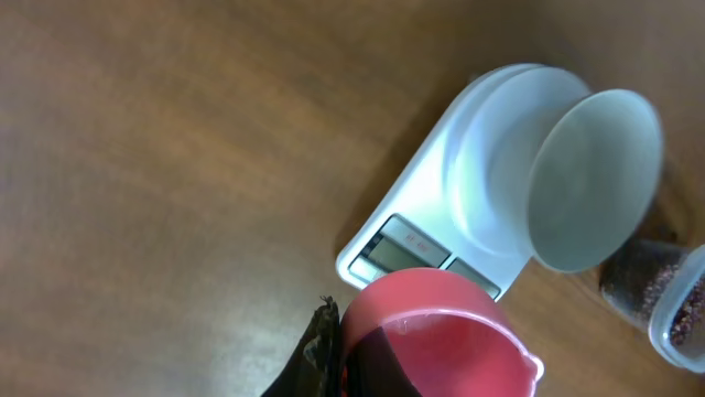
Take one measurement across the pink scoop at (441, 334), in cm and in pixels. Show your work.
Actual span ~ 4.7 cm
Endpoints: (357, 296), (538, 379)
Apparent span = sqrt((538 - 357)**2 + (379 - 296)**2) = 199 px
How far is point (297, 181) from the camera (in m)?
0.245
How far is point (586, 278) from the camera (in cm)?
39.3
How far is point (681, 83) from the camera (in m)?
0.366
